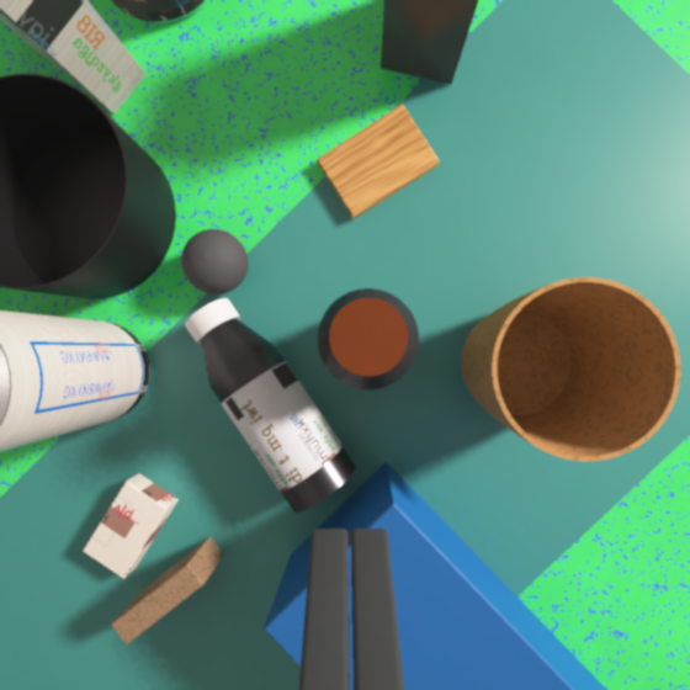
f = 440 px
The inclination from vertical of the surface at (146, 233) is 2 deg.
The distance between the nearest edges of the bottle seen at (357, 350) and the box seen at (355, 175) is 2.2 inches.
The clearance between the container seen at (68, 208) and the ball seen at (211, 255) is 0.8 inches.
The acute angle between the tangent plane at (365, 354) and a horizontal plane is 0 deg.
